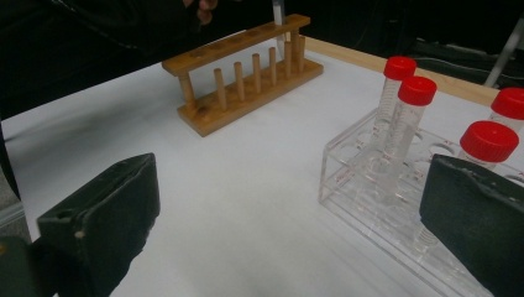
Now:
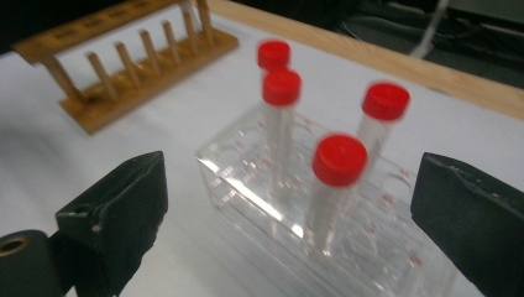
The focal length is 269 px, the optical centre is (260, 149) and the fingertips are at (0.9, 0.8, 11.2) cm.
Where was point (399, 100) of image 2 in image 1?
out of view
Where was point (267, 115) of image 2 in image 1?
[399, 114]
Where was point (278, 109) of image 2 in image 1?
[413, 109]
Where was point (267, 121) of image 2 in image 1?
[392, 122]
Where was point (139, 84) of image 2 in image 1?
[243, 98]
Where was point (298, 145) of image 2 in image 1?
[410, 150]
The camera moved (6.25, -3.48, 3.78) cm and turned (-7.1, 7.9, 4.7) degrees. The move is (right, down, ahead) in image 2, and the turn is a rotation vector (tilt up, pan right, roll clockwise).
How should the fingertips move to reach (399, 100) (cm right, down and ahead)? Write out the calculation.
Match in image 1: out of view, so can't triangulate
Estimated depth: about 12.5 cm
Right of the camera = (x - centre x) * depth / focal length = (399 - 260) * 12.5 / 269 = 6.5 cm
Down from the camera = (y - centre y) * depth / focal length = (100 - 149) * 12.5 / 269 = -2.3 cm
From the fingertips = (right, down, depth) - fingertips = (6.5, -2.3, 12.5) - (0.9, 0.8, 11.2) = (5.6, -3.1, 1.3) cm
Would closing now pinch that exact spot? no
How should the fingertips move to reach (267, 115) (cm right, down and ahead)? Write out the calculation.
Match in image 1: (399, 114)
Lens distortion: small
Without the rotation = (399, 114) rotated by (7.1, -7.9, -4.7) degrees = (353, 73)
Shift in x = 353 - 267 = 86 px
Pixels from centre = 353 - 260 = 93 px
Depth = (focal length * move right - pixels from centre * move ahead) / shift = (269 * 6.25 - 93 * 3.78) / 86 = (1681.25 - 351.54) / 86 = 1329.71 / 86 = 15.5 cm
Right of the camera = (x - centre x) * depth / focal length = (267 - 260) * 15.5 / 269 = 0.4 cm
Down from the camera = (y - centre y) * depth / focal length = (115 - 149) * 15.5 / 269 = -2.0 cm
From the fingertips = (right, down, depth) - fingertips = (0.4, -2.0, 15.5) - (0.9, 0.8, 11.2) = (-0.5, -2.8, 4.3) cm
Would closing now pinch that exact spot? no
